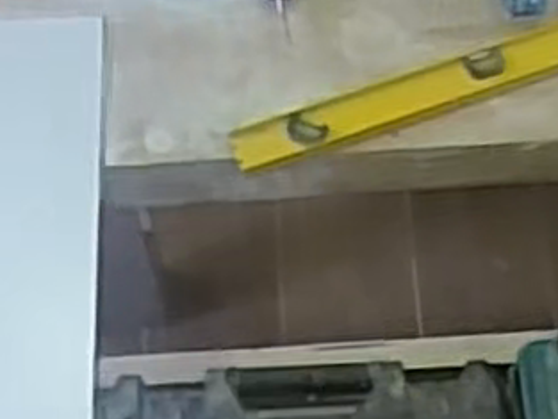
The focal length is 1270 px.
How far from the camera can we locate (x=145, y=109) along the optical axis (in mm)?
1431

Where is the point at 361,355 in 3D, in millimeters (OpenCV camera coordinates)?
(90, 159, 1390)

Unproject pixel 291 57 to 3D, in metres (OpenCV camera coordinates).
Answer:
(0.015, -0.175, 1.467)

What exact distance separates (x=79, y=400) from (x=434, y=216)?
1.039 meters

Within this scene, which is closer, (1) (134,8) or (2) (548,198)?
(1) (134,8)

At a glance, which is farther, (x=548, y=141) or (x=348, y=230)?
(x=348, y=230)

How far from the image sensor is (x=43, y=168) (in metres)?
1.067

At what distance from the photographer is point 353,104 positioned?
56.09 inches

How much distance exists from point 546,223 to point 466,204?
12.1cm

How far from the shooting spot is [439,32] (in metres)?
1.477

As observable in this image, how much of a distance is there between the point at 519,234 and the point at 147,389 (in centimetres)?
73.6

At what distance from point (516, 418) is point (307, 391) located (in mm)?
223

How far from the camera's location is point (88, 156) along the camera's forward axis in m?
1.066

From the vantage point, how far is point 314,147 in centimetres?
140.2

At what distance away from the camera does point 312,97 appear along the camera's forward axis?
142.3 centimetres

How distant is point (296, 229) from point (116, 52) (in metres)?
0.551

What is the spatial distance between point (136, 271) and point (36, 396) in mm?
933

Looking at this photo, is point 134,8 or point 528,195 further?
point 528,195

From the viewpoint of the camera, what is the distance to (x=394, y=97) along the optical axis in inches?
56.41

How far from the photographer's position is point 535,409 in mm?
1304

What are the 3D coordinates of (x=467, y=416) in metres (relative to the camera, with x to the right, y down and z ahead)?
(0.196, 0.214, 1.320)
